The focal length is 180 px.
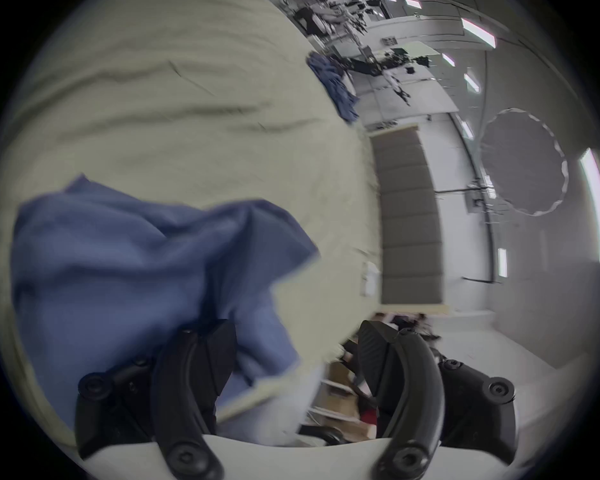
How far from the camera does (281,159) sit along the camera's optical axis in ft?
0.83

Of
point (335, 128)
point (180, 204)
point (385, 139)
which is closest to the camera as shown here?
point (180, 204)

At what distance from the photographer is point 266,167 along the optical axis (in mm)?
223

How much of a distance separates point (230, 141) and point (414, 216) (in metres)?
0.99

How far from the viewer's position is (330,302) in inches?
14.23

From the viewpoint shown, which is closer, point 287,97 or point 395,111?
point 287,97

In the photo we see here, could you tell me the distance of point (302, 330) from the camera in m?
0.27

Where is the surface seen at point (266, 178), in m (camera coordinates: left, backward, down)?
(0.043, -0.224, -0.079)

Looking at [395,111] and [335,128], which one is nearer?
[335,128]

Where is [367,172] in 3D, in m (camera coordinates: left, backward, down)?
(-0.324, -0.801, -0.325)

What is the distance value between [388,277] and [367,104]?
10.084ft

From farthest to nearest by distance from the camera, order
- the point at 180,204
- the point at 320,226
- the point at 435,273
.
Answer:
1. the point at 435,273
2. the point at 320,226
3. the point at 180,204

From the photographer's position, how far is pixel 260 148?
0.710 ft

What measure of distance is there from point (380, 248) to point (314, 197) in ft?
2.27

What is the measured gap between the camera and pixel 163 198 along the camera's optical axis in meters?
0.12

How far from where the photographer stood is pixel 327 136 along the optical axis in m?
0.42

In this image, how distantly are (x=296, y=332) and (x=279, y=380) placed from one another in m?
0.08

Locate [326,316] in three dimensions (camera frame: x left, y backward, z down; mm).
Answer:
(-52, -342, 153)

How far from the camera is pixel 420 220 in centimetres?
84.1

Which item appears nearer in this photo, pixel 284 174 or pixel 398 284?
pixel 284 174

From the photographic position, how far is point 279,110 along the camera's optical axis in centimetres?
25.5

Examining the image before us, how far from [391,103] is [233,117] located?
326.0 cm

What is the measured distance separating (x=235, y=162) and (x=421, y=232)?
3.185 ft
